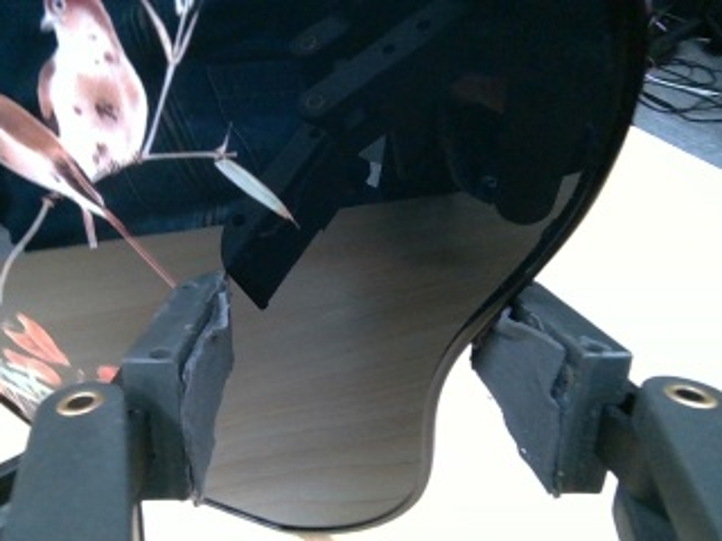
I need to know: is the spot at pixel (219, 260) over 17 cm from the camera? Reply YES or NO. NO
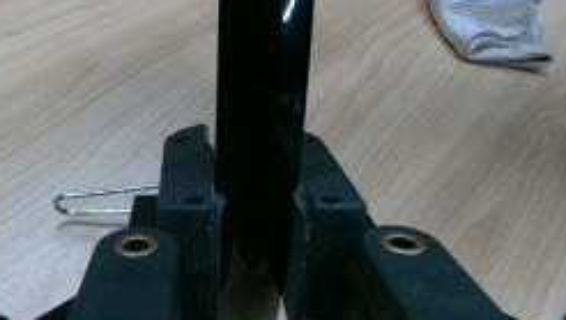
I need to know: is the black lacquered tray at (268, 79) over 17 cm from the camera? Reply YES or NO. NO
